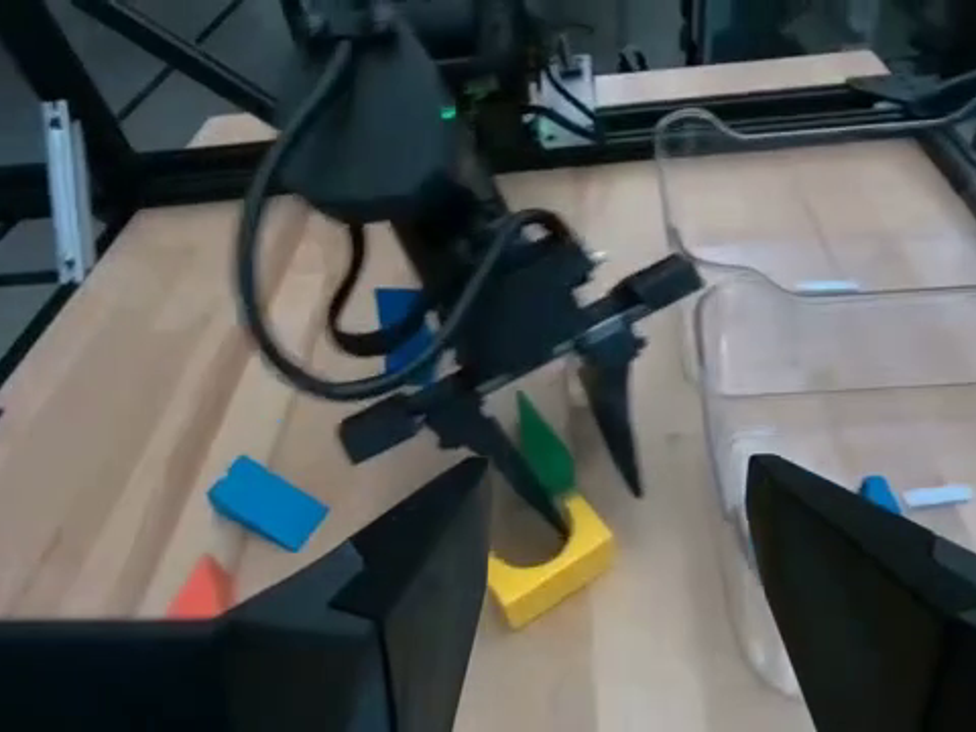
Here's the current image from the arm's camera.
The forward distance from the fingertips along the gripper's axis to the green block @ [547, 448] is 21.7 centimeters.
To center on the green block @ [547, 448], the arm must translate left.
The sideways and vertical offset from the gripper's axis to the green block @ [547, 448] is 1.7 centimeters left and 10.7 centimeters down.
